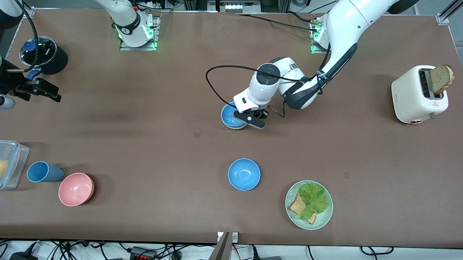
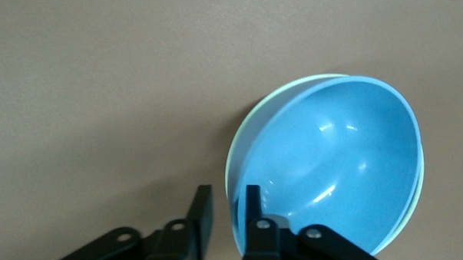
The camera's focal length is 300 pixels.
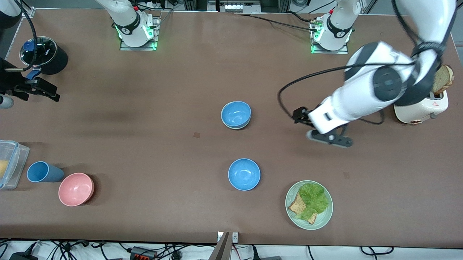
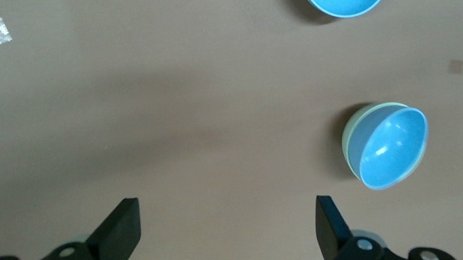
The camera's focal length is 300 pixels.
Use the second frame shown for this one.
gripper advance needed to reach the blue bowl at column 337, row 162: 64 millimetres
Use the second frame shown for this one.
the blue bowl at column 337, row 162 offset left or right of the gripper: right 79 millimetres
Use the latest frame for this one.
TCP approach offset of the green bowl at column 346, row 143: 281 millimetres
